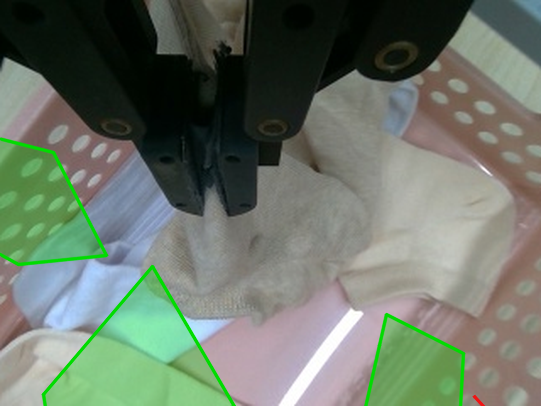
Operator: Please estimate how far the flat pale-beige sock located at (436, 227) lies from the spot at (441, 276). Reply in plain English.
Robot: Just about 0.025m.
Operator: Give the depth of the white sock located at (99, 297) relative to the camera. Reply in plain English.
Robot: Its depth is about 0.162m.
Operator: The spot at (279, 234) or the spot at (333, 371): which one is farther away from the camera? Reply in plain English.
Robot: the spot at (333, 371)
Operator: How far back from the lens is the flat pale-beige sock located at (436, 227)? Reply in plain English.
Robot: Depth: 0.197m.
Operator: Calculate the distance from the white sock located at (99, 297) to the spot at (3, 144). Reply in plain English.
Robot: 0.080m or so.
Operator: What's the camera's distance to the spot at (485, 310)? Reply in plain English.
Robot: It's roughly 0.193m from the lens.
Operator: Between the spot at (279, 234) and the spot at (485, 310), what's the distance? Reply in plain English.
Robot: About 0.117m.
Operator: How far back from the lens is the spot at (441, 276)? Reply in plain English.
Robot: Close to 0.194m.
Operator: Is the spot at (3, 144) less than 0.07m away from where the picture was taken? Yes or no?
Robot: No
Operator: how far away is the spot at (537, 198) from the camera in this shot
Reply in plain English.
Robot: Maybe 0.196m.
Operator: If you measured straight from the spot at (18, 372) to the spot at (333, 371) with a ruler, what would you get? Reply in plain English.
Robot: That's roughly 0.165m.
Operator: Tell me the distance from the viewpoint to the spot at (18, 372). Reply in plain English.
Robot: About 0.180m from the camera.
